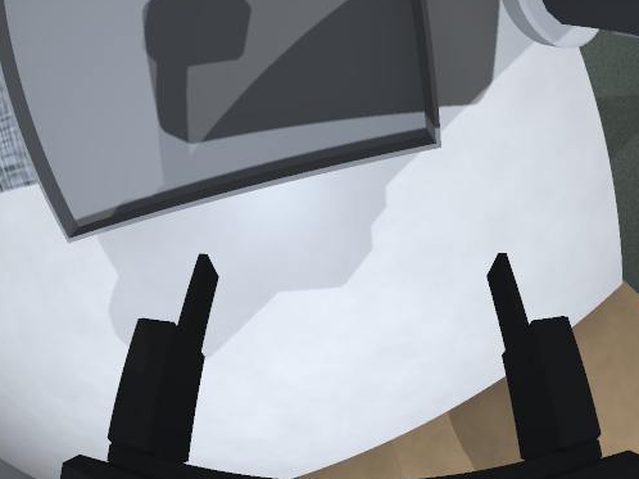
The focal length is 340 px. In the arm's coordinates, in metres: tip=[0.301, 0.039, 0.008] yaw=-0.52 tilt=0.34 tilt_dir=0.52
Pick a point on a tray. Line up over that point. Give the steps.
Tray: at (212, 53)
Spot straight below the gripper: (324, 172)
Gap right in the picture ≈ -0.059 m
Gap up in the picture ≈ 0.071 m
Picture right, in the arm's axes = (cos(yaw), sin(yaw)) = (cos(-0.52), sin(-0.52)) = (0.868, -0.497)
Picture up, in the arm's axes = (-sin(yaw), cos(yaw)) = (0.497, 0.868)
Move = gap right × picture right + gap up × picture up = -0.059 × (0.868, -0.497) + 0.071 × (0.497, 0.868) = (-0.016, 0.091) m
Goal = tip + move = (0.301, 0.039) + (-0.016, 0.091) = (0.285, 0.130) m
Distance to move = √((-0.016)² + 0.091²) = 0.092 m
Lined up before the move (within 0.02 m)? 0.092 ≥ 0.02, so no
